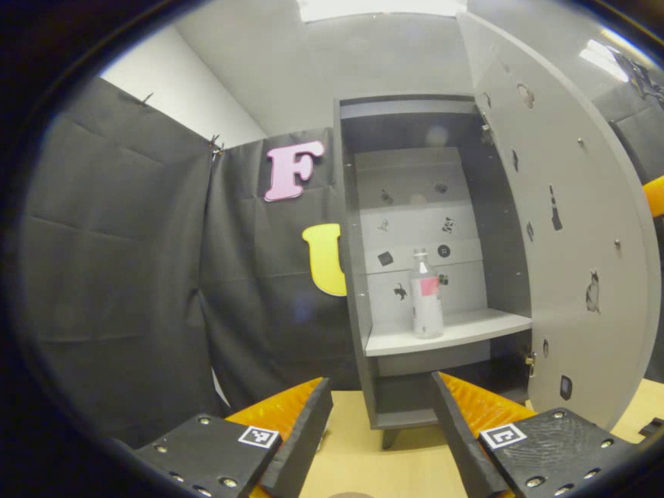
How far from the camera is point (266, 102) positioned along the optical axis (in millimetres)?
2528

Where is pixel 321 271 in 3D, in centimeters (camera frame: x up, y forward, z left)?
(-10.8, 102.0, 4.6)

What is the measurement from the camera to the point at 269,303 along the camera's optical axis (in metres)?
1.035

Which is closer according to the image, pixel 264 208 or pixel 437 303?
pixel 437 303

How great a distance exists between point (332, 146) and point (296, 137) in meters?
0.248

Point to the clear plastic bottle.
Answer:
[427,299]

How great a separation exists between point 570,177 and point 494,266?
437 millimetres

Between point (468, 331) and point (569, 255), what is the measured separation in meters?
0.293

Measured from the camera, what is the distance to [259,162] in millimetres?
1231

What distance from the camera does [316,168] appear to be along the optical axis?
1.185m

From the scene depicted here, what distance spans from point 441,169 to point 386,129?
27.9 centimetres

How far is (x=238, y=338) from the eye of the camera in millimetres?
1028

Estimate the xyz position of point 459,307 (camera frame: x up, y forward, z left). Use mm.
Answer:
(-220, 698, -410)

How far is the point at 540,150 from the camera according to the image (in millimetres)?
278

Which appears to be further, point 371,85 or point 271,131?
point 271,131

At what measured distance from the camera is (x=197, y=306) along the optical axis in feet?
3.262

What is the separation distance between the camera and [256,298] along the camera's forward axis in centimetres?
104.7
